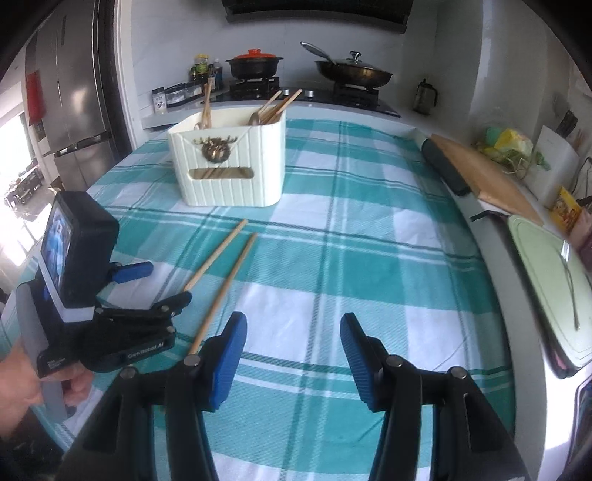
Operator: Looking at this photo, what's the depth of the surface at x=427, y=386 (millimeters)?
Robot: The depth is 64 millimeters.
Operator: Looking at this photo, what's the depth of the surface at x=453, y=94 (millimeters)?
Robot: The depth is 568 millimeters.
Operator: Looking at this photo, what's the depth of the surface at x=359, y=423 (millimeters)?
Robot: The depth is 145 millimeters.
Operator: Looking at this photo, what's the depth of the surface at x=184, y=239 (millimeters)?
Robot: The depth is 278 millimeters.
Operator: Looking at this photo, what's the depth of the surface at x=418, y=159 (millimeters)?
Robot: The depth is 497 millimeters.
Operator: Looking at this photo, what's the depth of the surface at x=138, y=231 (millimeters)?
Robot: The depth is 288 millimeters.
